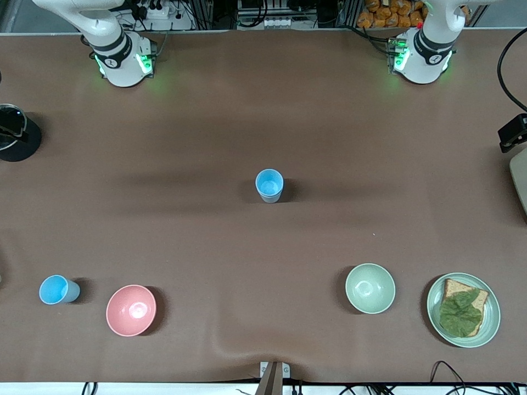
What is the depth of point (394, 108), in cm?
122.7
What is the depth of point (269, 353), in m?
0.951
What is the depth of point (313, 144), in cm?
118.5
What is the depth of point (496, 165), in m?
1.152
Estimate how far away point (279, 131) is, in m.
1.204
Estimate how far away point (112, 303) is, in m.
0.991
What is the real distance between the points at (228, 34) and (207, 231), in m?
0.746
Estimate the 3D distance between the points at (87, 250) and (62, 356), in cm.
29.1
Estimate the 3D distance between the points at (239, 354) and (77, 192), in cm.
70.5
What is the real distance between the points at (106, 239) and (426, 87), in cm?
116.5
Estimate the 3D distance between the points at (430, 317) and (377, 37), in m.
0.978
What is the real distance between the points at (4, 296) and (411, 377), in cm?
115.5
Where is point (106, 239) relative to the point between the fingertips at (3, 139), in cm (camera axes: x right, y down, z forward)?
1.5, 23.9, 40.2
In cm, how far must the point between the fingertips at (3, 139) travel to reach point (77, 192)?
47.2
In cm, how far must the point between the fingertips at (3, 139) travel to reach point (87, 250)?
47.7
